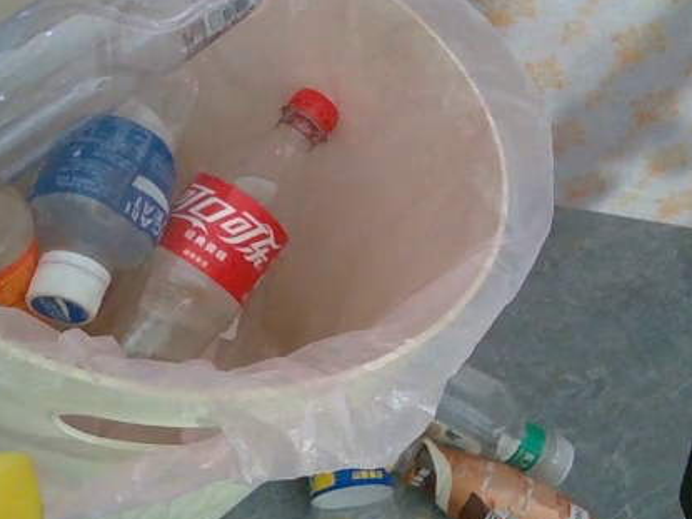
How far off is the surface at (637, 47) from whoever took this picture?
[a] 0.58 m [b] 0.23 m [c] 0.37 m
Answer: [a] 0.58 m
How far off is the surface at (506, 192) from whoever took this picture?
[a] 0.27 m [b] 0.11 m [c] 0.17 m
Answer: [a] 0.27 m
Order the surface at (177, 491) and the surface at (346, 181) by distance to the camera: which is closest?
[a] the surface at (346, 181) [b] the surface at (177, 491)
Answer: [b] the surface at (177, 491)
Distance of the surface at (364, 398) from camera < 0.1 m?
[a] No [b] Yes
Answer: [a] No
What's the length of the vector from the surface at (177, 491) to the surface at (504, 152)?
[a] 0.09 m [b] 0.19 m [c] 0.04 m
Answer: [b] 0.19 m
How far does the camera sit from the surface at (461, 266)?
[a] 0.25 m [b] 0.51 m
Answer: [a] 0.25 m
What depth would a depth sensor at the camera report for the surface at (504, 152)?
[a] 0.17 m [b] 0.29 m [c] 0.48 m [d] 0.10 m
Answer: [b] 0.29 m
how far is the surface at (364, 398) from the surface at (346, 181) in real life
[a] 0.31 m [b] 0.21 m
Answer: [b] 0.21 m
